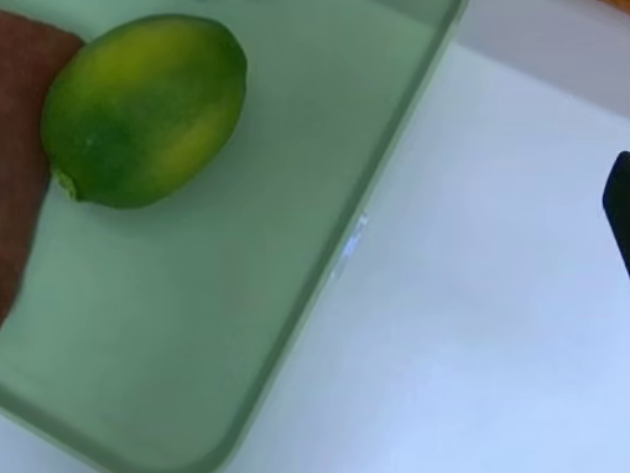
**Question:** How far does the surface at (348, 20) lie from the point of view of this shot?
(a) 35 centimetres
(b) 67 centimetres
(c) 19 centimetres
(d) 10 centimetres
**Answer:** (a) 35 centimetres

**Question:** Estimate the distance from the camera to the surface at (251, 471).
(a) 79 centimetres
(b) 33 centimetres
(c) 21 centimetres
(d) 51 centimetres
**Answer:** (b) 33 centimetres

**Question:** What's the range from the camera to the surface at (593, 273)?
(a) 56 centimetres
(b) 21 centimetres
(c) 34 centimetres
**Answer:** (c) 34 centimetres

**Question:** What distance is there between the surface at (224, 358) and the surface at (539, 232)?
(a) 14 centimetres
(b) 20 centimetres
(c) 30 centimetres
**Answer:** (a) 14 centimetres

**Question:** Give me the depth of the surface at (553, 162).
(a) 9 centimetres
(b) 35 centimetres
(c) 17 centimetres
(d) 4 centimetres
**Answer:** (b) 35 centimetres

